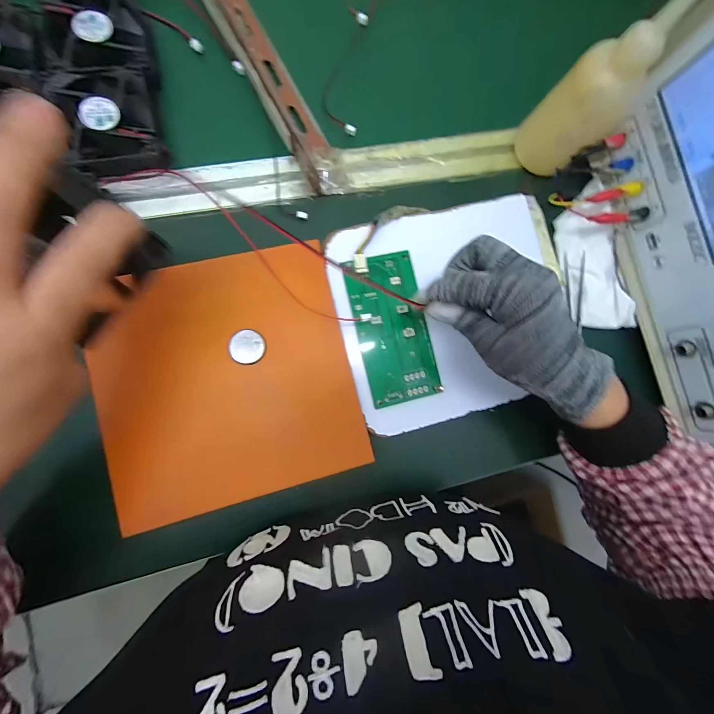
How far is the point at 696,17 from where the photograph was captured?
23.8 centimetres

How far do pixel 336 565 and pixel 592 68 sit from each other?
416 mm

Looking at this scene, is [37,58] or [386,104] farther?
[386,104]

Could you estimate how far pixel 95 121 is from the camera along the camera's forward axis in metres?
0.27

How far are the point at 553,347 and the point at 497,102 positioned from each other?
48.7 centimetres

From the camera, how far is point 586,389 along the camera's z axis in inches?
8.48

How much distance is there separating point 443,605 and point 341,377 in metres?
0.17

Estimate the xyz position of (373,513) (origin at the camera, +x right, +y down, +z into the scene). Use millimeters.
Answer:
(12, 120, 244)

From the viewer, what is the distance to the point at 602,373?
8.63 inches

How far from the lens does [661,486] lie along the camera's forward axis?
0.778 ft

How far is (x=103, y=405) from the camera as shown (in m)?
0.24

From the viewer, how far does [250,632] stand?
6.70 inches

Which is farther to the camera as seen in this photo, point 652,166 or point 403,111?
point 403,111

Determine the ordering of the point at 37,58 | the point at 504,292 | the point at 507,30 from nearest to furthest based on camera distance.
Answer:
the point at 504,292
the point at 37,58
the point at 507,30

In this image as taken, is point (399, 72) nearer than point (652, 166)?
No

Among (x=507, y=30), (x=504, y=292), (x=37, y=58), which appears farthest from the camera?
(x=507, y=30)

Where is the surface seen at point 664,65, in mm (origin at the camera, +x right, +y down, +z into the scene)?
(253, -240, 263)

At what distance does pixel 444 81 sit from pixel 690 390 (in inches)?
20.25

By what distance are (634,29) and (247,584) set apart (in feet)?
1.52

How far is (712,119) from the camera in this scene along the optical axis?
248 mm

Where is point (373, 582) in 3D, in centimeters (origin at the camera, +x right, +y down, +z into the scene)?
(1.0, 13.4, 19.1)

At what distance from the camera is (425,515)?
9.20 inches

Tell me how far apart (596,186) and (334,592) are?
42.8 cm
